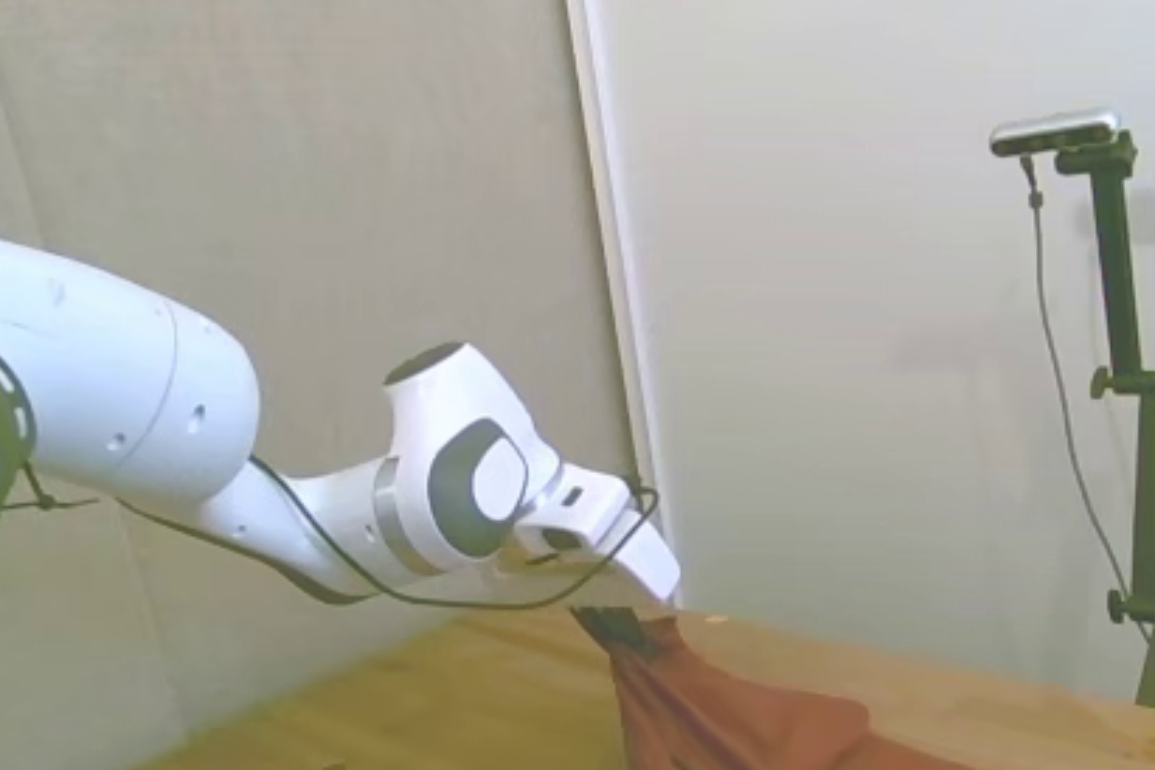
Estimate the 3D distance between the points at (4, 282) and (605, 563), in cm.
48.3
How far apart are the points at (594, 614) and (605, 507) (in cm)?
14.2
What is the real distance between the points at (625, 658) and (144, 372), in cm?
53.5
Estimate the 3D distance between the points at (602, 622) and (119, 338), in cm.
51.0
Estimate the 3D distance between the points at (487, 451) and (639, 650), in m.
0.28
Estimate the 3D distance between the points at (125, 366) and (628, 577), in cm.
43.1
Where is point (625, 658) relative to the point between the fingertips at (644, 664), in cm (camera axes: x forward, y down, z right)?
-1.4, -0.8, -1.7
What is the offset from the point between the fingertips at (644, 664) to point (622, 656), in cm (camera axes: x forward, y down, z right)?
-1.5, -1.0, -1.9
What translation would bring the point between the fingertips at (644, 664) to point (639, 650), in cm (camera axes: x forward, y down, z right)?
-2.2, -1.6, -0.4
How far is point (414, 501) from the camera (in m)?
0.76
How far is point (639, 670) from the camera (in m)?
0.99
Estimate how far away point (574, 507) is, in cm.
86.8
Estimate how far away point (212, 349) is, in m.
0.59
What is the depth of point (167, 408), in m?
0.57
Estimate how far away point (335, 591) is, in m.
0.82
